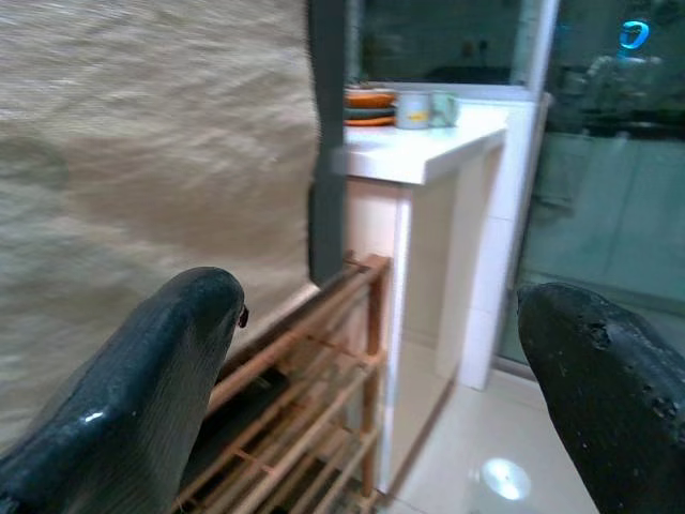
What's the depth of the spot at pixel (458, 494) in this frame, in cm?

96.7 centimeters

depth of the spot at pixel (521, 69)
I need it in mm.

1046 millimeters

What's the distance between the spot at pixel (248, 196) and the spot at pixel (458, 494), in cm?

90.5 centimeters

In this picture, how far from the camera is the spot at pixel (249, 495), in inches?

19.8 inches

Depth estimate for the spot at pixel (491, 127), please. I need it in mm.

970 millimeters

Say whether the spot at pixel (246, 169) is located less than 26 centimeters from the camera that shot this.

No

